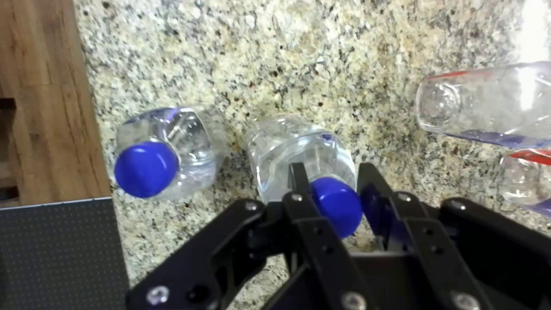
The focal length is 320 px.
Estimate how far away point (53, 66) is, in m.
1.107
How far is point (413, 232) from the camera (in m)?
0.097
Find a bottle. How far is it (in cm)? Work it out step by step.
Pixel: (484, 106)
Edge pixels: (482, 69), (482, 141)
Size in pixels = 141 - 69 = 72 px
True size: about 5.8 cm
Depth = focal length * true size / size in pixels = 320 * 5.8 / 72 = 25.8 cm
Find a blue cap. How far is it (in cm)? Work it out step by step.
Pixel: (146, 166)
Edge pixels: (122, 188), (169, 147)
Size in pixels = sqrt((169 - 122)^2 + (188 - 147)^2) = 62 px
True size: about 3.3 cm
Depth = focal length * true size / size in pixels = 320 * 3.3 / 62 = 17.0 cm
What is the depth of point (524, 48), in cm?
35.7
